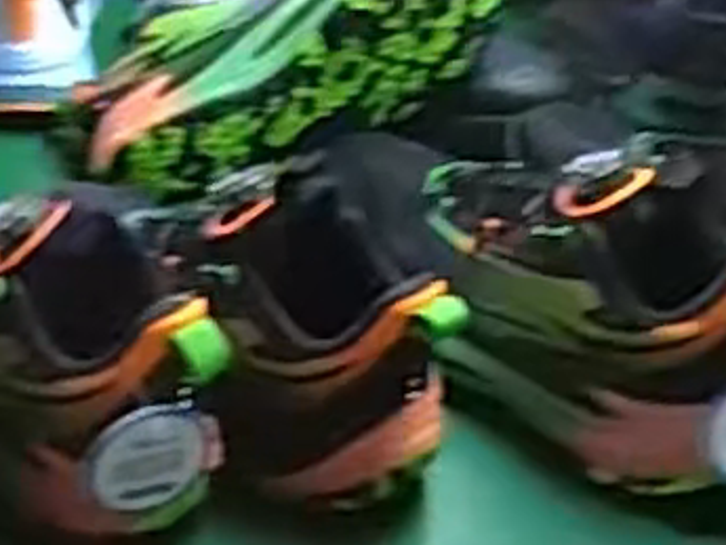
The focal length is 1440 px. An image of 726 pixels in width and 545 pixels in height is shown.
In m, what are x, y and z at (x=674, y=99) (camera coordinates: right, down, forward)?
(0.187, -0.104, 0.881)

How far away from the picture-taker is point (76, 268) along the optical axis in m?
0.586

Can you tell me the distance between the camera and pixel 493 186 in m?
0.684

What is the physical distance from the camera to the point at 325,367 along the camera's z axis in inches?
22.85

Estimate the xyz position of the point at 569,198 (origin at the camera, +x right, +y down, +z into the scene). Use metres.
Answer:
(0.090, -0.033, 0.641)

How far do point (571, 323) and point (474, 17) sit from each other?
0.682 ft

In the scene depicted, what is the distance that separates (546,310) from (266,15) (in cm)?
22.2

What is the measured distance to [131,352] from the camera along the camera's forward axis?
21.16 inches

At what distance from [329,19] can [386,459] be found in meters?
0.233

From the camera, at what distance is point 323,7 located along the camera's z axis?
719 mm

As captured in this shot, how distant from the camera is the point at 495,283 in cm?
65.3

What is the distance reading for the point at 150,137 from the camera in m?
0.715

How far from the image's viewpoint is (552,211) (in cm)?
64.6

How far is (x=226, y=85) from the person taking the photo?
0.720m

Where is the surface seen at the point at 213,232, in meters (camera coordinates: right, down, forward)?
(-0.063, -0.017, 0.605)

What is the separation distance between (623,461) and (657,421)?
0.079 ft

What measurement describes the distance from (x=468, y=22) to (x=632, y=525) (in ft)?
0.902

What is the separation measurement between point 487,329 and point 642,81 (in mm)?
290
